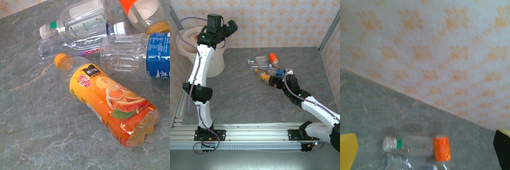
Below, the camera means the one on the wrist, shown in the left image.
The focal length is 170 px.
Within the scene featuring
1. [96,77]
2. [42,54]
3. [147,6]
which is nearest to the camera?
[96,77]

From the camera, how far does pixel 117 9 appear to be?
381mm

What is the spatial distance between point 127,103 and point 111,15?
0.224 m

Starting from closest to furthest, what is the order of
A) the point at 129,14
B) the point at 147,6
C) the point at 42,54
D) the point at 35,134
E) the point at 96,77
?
the point at 96,77
the point at 147,6
the point at 129,14
the point at 35,134
the point at 42,54

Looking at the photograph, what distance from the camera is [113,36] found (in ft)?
0.884

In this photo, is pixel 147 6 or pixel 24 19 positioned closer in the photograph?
pixel 147 6

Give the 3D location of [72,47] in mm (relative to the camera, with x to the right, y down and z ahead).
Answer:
(-24, -72, 333)

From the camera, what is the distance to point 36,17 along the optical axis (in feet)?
1.694

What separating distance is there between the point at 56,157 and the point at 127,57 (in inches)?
7.71

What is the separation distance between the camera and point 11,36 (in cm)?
53.1

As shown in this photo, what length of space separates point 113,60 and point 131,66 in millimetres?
28

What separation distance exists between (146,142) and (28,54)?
0.348m

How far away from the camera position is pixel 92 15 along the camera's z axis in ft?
1.091

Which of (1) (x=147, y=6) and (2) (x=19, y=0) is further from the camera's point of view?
(2) (x=19, y=0)

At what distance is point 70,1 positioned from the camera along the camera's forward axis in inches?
18.86

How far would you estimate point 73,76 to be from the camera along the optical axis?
26.7cm

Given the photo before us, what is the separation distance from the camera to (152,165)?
0.743 ft

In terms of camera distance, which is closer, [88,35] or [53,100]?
[88,35]

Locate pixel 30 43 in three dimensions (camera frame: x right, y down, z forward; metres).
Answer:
(-0.148, -0.114, 0.468)

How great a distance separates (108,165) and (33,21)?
1.471ft

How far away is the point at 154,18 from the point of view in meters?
0.276

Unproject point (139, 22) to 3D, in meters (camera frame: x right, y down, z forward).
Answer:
(0.093, -0.106, 0.288)

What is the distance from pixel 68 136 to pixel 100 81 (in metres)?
0.114
